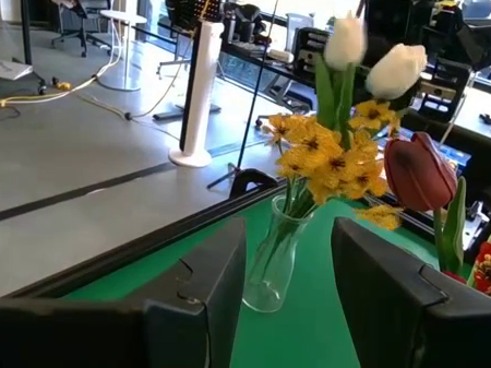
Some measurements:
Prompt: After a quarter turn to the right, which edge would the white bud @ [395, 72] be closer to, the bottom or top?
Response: bottom

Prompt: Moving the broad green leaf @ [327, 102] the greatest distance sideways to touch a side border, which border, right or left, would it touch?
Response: left

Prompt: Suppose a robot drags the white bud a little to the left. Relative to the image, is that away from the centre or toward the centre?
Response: toward the centre

